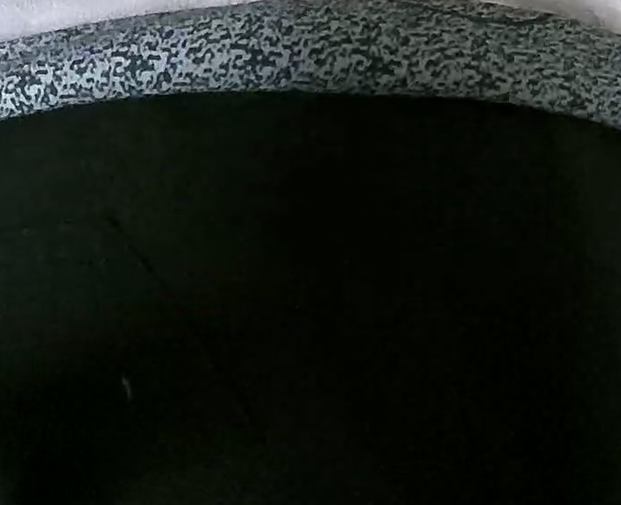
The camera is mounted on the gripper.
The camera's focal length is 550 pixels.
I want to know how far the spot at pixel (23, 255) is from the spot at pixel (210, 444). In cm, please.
That's roughly 6.0 cm.
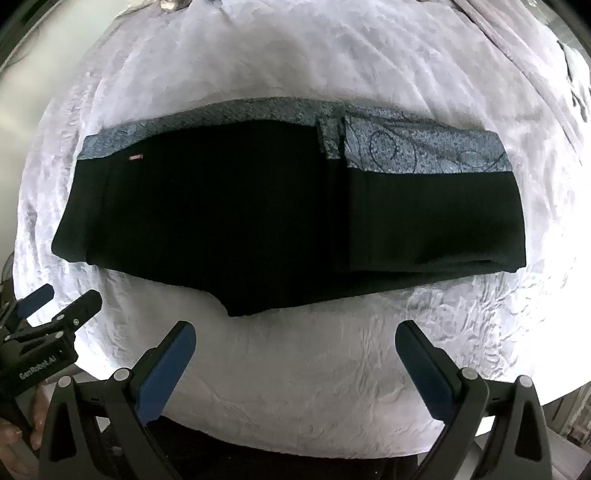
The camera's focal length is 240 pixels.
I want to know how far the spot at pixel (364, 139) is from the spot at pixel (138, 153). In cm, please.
That's roughly 25.5 cm.
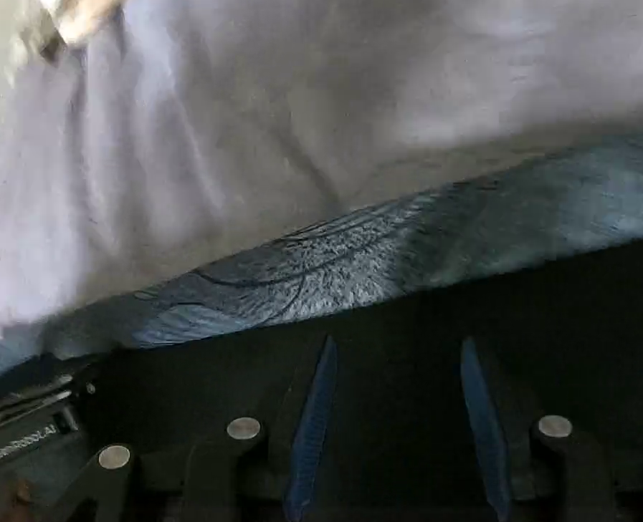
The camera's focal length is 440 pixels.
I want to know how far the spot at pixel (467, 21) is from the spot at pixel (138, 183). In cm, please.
That's roughly 22.1 cm.
